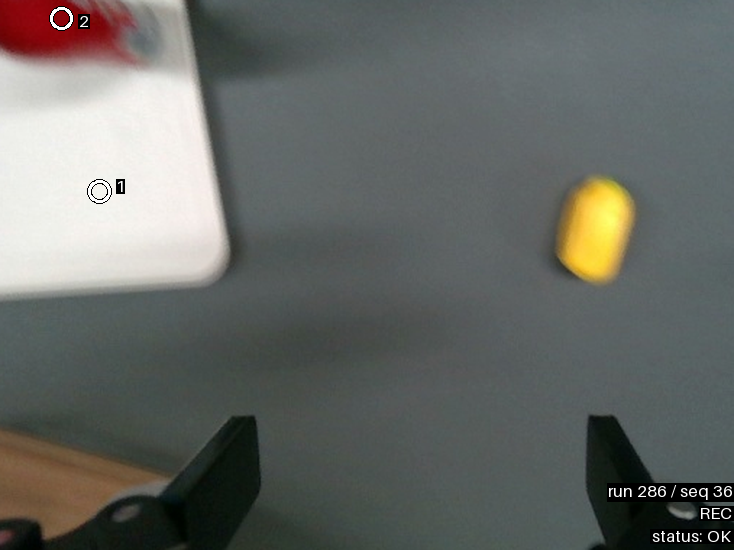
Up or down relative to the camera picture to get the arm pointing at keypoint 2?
Move the hand up.

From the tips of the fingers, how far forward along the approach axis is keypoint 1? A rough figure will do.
Approximately 31 centimetres.

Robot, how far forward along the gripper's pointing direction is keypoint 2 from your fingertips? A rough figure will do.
20 centimetres from the fingertips.

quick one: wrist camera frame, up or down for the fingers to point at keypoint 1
Nudge it up.

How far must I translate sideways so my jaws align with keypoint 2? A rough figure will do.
23 centimetres left, roughly.

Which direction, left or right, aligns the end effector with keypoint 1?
I'd say left.

